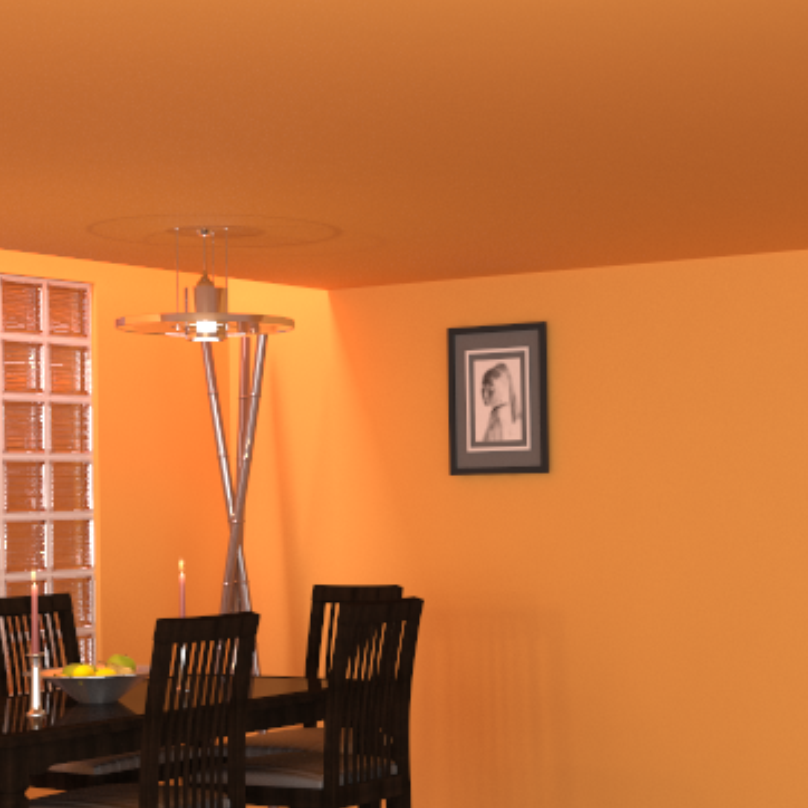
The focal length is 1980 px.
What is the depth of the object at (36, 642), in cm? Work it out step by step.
Edges: (36, 571), (36, 716)
Real size ~ 31.8 cm
Size in the image = 716 - 571 = 145 px
Depth = focal length * real size / size in the image = 1980 * 31.8 / 145 = 434.2 cm
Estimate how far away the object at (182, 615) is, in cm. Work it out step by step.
Edges: (181, 560), (184, 659)
Real size ~ 24.4 cm
Size in the image = sqrt((184 - 181)**2 + (659 - 560)**2) = 99 px
Depth = focal length * real size / size in the image = 1980 * 24.4 / 99 = 488.0 cm
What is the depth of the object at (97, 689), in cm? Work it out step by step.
Edges: (41, 682), (148, 683)
Real size ~ 25.0 cm
Size in the image = sqrt((148 - 41)**2 + (683 - 682)**2) = 107 px
Depth = focal length * real size / size in the image = 1980 * 25.0 / 107 = 462.6 cm
